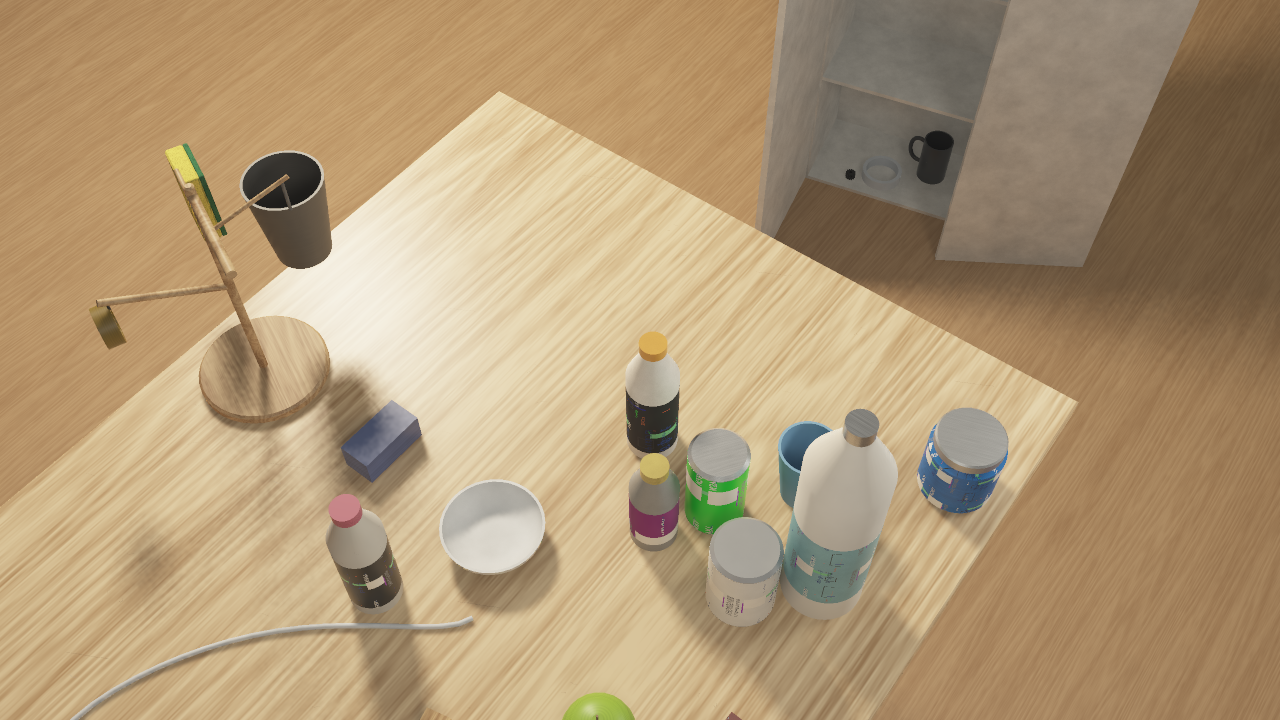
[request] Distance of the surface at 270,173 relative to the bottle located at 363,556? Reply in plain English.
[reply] The distance of the bottle located at 363,556 from the surface at 270,173 is about 0.46 metres.
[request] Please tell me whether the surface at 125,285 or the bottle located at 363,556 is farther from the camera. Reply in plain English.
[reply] Measured from the camera, the farther of the surface at 125,285 and the bottle located at 363,556 is the surface at 125,285.
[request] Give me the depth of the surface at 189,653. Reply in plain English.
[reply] Along the camera's viewing axis, the surface at 189,653 is 1.28 metres out.
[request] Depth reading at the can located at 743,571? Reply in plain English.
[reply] From the lens, the can located at 743,571 is about 1.22 metres away.
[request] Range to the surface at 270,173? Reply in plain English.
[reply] The image puts the surface at 270,173 at a depth of 1.39 metres.
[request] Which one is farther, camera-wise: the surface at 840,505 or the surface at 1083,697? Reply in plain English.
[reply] Comparing how far the surface at 840,505 and the surface at 1083,697 are from the camera, the farther is the surface at 1083,697.
